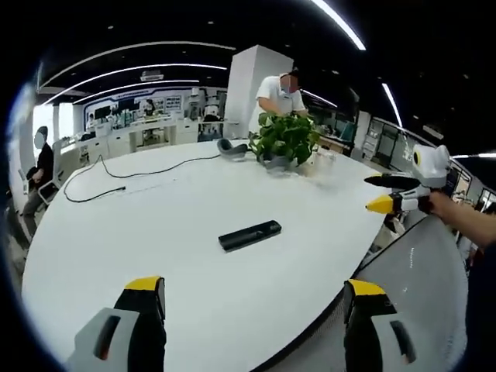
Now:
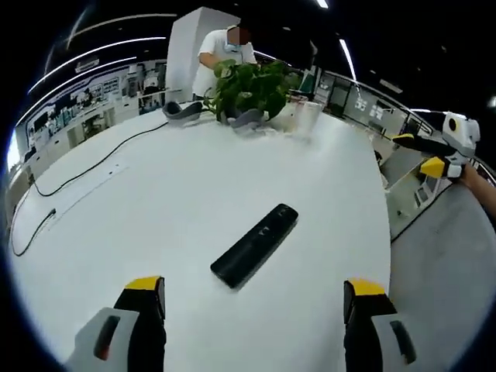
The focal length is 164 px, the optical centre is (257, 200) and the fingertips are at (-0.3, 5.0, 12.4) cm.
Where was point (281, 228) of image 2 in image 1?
[267, 232]
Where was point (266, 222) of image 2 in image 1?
[259, 226]
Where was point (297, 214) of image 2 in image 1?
[281, 228]
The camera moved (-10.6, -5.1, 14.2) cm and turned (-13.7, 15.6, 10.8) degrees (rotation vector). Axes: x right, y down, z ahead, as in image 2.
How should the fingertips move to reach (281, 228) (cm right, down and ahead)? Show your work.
Same point in image 1: (267, 232)
Lens distortion: small
Without the rotation = (267, 232) rotated by (13.7, -15.6, -10.8) degrees = (224, 194)
Shift in x = 224 - 281 = -57 px
Pixels from centre = 224 - 257 = -33 px
Depth = (focal length * move right - pixels from centre * move ahead) / shift = (164 * (-10.6) - (-33) * 14.2) / (-57) = (-1738.4 - (-468.6)) / (-57) = -1269.8 / (-57) = 22.3 cm
Right of the camera = (x - centre x) * depth / focal length = (281 - 257) * 22.3 / 164 = 3.3 cm
Down from the camera = (y - centre y) * depth / focal length = (228 - 200) * 22.3 / 164 = 3.8 cm
From the fingertips = (right, down, depth) - fingertips = (3.3, 3.8, 22.3) - (-0.3, 5.0, 12.4) = (3.6, -1.2, 9.9) cm
If I closed now, would that point be between the fingertips? no
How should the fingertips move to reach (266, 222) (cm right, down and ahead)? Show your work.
Same point in image 1: (259, 226)
Lens distortion: small
Without the rotation = (259, 226) rotated by (13.7, -15.6, -10.8) degrees = (215, 190)
Shift in x = 215 - 266 = -51 px
Pixels from centre = 215 - 257 = -42 px
Depth = (focal length * move right - pixels from centre * move ahead) / shift = (164 * (-10.6) - (-42) * 14.2) / (-51) = (-1738.4 - (-596.4)) / (-51) = -1142 / (-51) = 22.4 cm
Right of the camera = (x - centre x) * depth / focal length = (266 - 257) * 22.4 / 164 = 1.2 cm
Down from the camera = (y - centre y) * depth / focal length = (222 - 200) * 22.4 / 164 = 3.0 cm
From the fingertips = (right, down, depth) - fingertips = (1.2, 3.0, 22.4) - (-0.3, 5.0, 12.4) = (1.5, -2.0, 10.0) cm
If I closed now, would that point be between the fingertips? no
